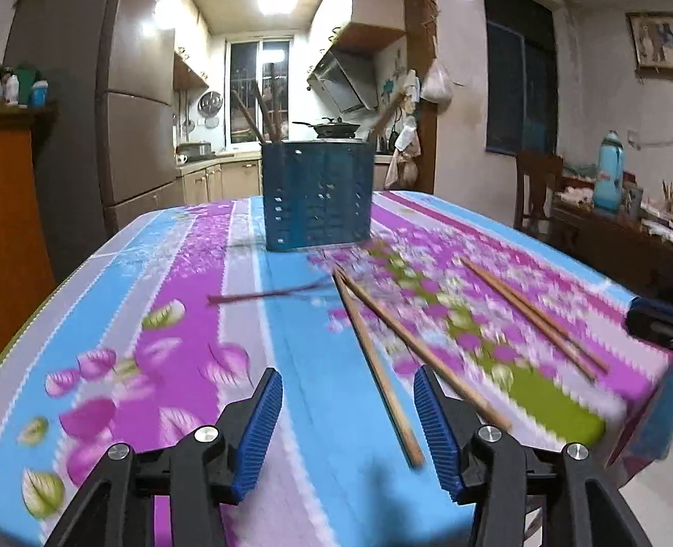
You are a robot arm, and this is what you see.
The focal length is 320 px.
Camera-to-pixel <464, 96> range in millimetres? Answer: 1463
Is pixel <570, 251> farther from the camera than pixel <481, 128>, or is it the other way around? Answer: pixel <481, 128>
Pick the farther one: pixel <120, 165> or pixel <207, 400>. Answer: pixel <120, 165>
